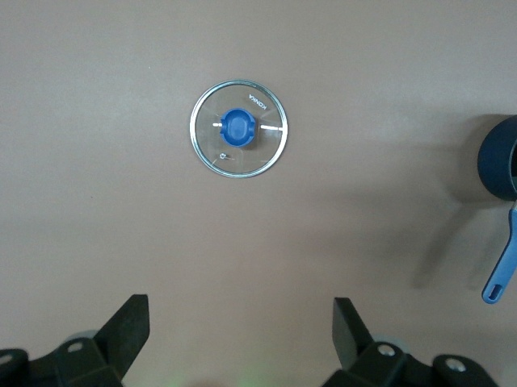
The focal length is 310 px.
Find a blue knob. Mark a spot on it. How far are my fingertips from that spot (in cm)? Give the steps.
Where the fingertips would meet: at (241, 315), depth ≈ 16.4 cm
Blue knob: at (237, 129), depth ≈ 50.7 cm
Ahead = object depth − fingertip depth = 50.7 − 16.4 = 34.3 cm
Right of the fingertips ≈ -2.7 cm
Down from the fingertips ≈ -17.2 cm
Straight-line distance = √(ahead² + right² + down²) = √(34.3² + (-2.7)² + (-17.2)²) = 38.5 cm
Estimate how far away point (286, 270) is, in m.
0.603
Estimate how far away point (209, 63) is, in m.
0.543
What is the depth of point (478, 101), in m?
0.558
